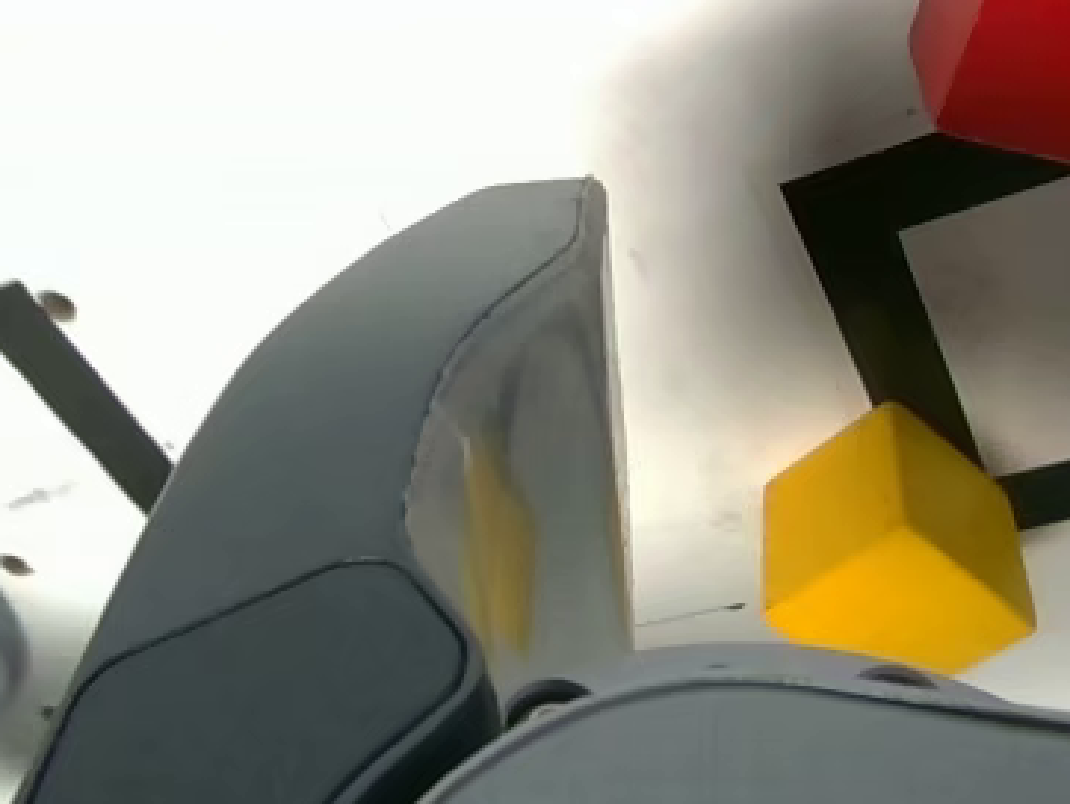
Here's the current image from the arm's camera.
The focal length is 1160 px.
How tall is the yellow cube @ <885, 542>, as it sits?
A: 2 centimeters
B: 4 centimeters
B

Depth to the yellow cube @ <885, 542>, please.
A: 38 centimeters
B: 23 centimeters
B

